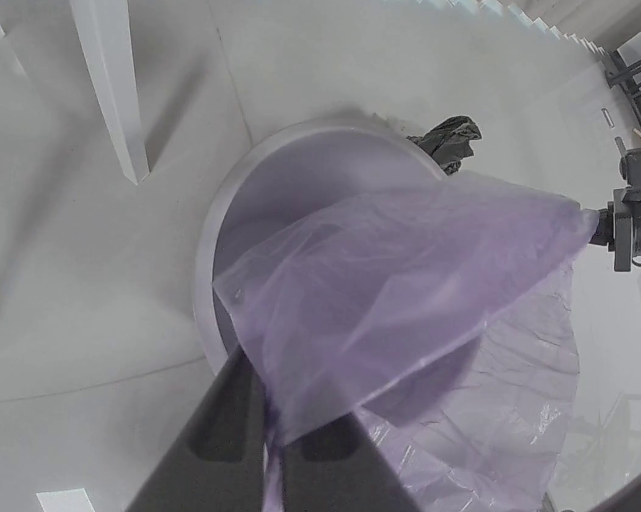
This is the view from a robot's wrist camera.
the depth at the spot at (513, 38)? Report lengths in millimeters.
About 923 mm from the camera.
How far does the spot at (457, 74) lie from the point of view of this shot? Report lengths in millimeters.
It's roughly 697 mm from the lens.
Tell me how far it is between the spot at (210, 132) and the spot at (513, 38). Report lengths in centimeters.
Best guess: 120.0 cm.
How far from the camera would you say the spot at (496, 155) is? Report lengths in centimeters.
Close to 70.0 cm.
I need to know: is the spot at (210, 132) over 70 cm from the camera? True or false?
false
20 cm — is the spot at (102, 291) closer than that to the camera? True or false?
false
